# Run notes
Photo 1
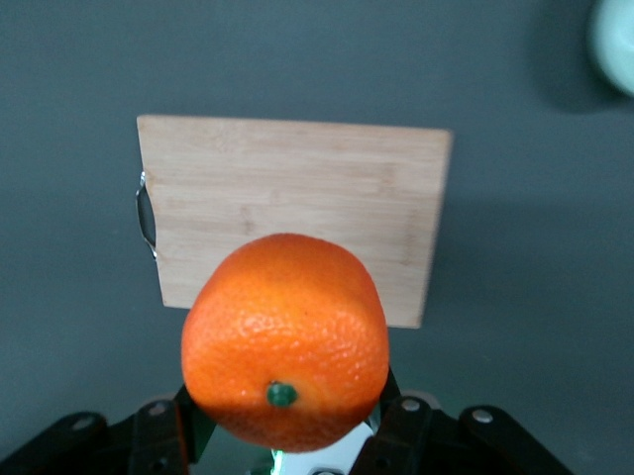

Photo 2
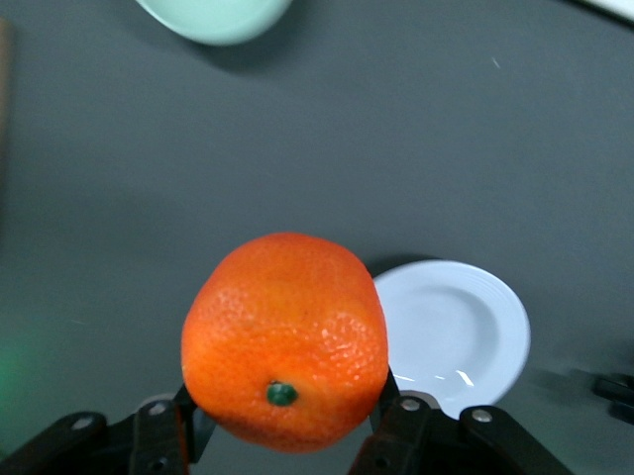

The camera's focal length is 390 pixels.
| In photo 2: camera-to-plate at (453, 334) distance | 45.0 cm. |
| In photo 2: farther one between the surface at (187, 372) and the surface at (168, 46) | The surface at (168, 46). |
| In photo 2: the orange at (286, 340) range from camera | 10.8 cm. |
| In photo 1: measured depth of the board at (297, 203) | 43.0 cm. |
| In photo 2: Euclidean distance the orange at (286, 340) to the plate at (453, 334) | 38.9 cm. |
